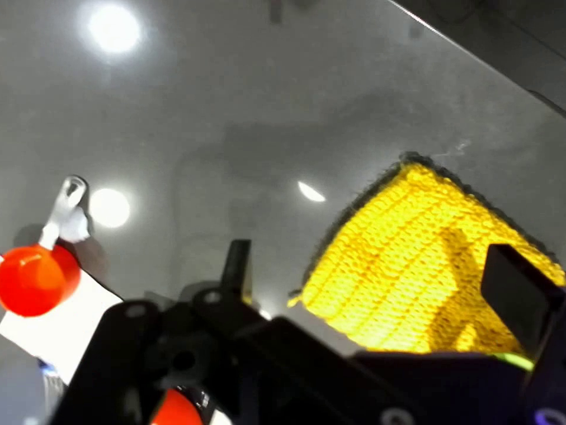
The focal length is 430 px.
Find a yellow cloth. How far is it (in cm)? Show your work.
Location: (391, 290)
Edge pixels: (349, 220), (519, 351)
Span in pixels = √((519 - 349)² + (351 - 220)²) = 215 px
True span ≈ 18.3 cm
Distance from the camera = focal length · true span / span in pixels = 430 · 18.3 / 215 = 36.6 cm
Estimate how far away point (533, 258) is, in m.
0.345
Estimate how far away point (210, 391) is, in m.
0.111
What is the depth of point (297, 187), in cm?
38.7
